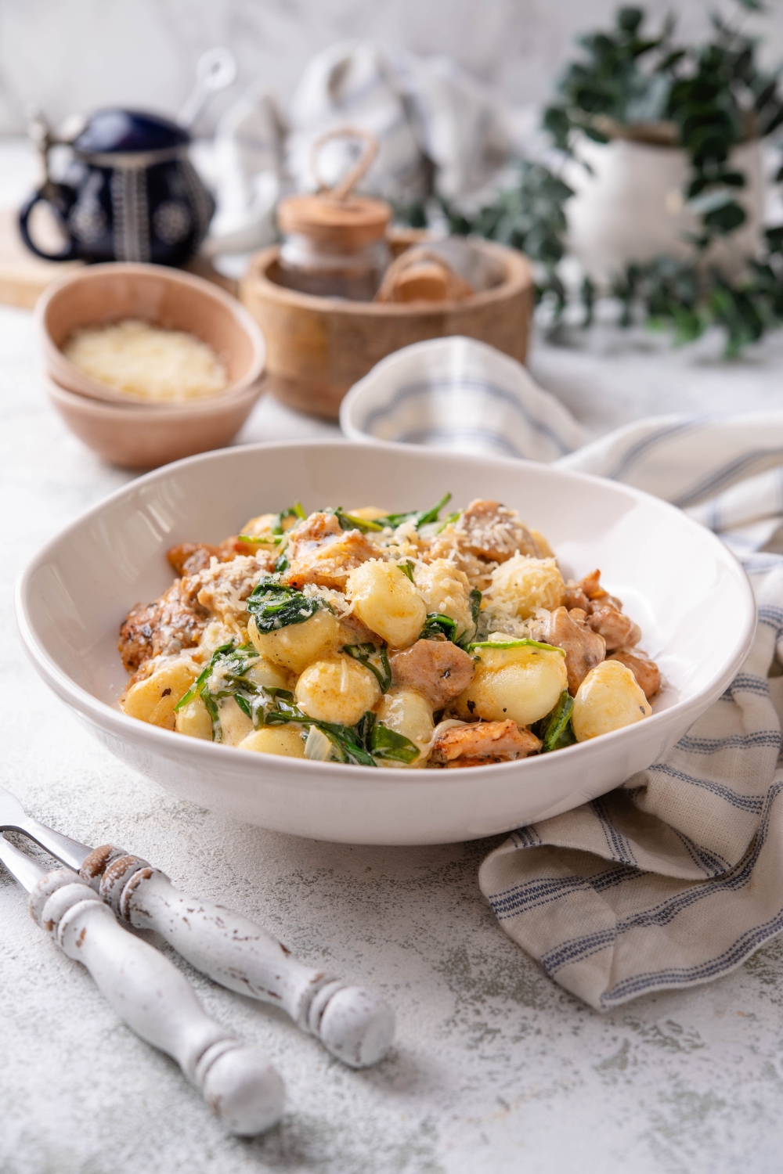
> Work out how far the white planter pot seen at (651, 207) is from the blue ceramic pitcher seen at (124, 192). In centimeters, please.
Approx. 29.1 cm.
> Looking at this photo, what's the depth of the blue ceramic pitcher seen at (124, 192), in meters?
Approx. 0.877 m.
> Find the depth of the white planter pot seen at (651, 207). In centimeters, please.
Approx. 91.8 cm.
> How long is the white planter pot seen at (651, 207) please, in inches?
Approx. 4.3 in.
